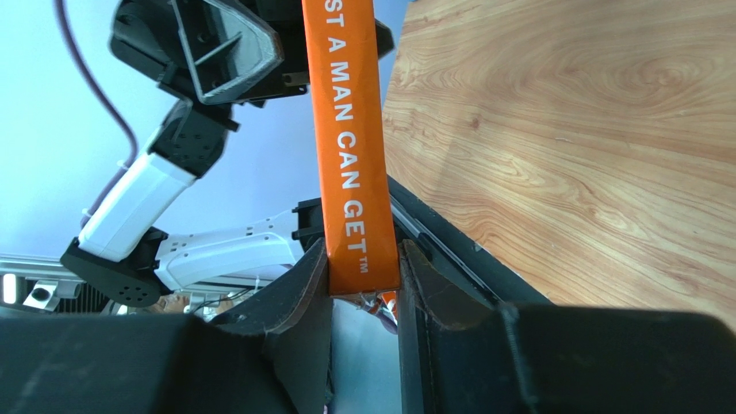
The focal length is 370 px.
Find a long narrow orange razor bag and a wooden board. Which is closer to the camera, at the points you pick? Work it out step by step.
Long narrow orange razor bag: at (338, 19), depth ~ 12.6 cm
Wooden board: at (560, 107), depth ~ 29.8 cm
Compare the depths: 12.6 < 29.8
Closer to the camera: long narrow orange razor bag
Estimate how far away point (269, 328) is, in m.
0.067
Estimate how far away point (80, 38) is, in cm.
63.4
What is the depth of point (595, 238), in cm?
25.2
